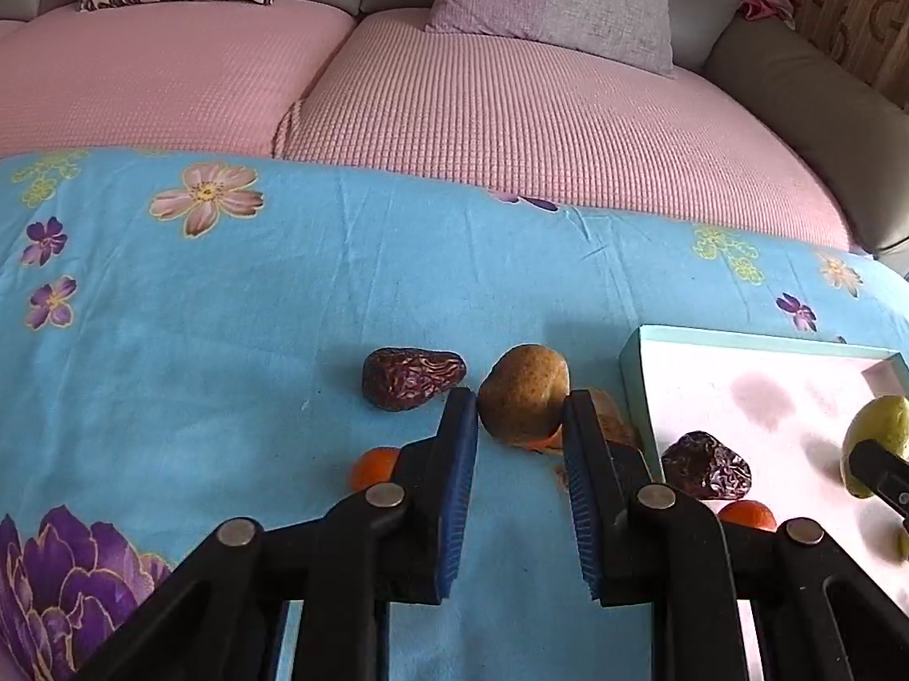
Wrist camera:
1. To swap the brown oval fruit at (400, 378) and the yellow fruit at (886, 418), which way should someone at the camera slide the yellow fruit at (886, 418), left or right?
Left.
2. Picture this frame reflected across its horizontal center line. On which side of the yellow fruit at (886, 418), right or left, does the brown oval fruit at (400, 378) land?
Left.
